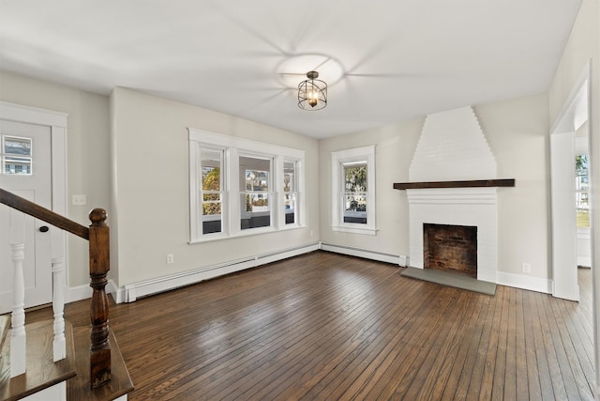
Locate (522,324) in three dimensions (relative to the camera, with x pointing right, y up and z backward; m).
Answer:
(2.25, -1.25, -2.57)

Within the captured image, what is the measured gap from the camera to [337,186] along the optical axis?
5.74 metres

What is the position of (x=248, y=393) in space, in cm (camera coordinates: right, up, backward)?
(-35, -130, -172)

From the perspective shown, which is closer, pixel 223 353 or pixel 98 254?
pixel 98 254

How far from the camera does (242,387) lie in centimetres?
177

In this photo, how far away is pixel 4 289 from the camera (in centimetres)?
272

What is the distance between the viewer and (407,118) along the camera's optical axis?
4477mm

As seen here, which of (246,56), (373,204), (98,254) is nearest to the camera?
(98,254)

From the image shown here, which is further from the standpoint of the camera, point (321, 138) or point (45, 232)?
point (321, 138)

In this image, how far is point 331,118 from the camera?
4.45 meters

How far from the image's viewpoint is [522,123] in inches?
138

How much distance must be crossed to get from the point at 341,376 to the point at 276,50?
2.81 metres

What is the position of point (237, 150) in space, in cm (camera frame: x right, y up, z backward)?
(-107, 85, -436)

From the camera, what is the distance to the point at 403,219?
4.70m

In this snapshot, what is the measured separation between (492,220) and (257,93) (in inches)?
150

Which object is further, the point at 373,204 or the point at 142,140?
the point at 373,204

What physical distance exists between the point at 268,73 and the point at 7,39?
7.51ft

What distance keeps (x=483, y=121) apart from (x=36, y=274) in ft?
20.5

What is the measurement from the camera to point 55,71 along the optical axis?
2768 millimetres

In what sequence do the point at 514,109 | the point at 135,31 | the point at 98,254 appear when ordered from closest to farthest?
1. the point at 98,254
2. the point at 135,31
3. the point at 514,109

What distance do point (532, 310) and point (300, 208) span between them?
3.94m

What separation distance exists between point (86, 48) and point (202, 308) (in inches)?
113

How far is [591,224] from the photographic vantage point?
1745 millimetres
